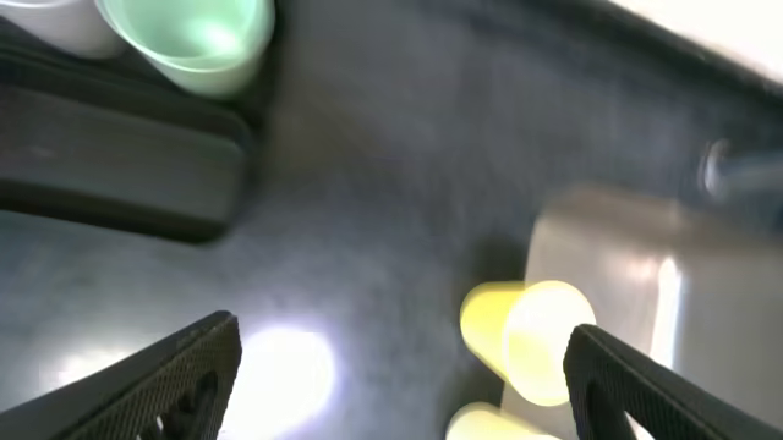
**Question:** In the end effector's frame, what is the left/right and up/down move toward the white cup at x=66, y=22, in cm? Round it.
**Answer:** 17 left; 8 up

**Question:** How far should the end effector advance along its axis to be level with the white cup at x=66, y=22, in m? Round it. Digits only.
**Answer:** 0.14

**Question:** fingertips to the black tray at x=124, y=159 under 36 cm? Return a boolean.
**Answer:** True

